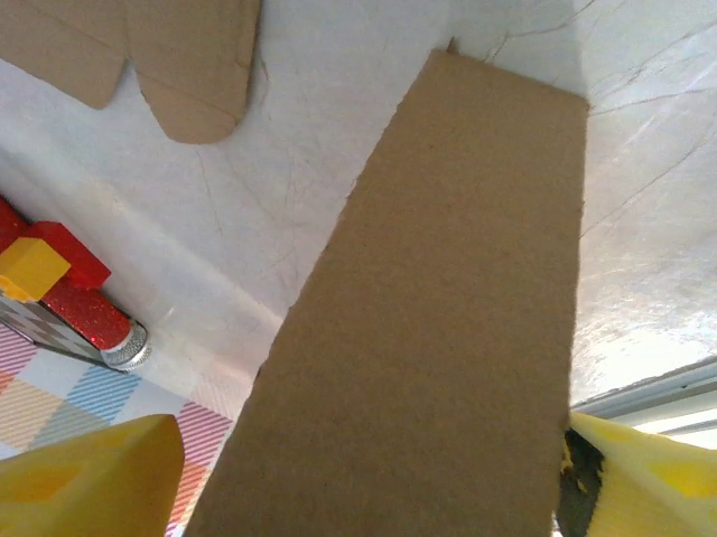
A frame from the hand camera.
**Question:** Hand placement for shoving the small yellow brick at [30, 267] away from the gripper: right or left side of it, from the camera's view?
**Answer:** right

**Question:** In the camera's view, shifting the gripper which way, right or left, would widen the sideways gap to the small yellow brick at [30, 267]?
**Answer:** right

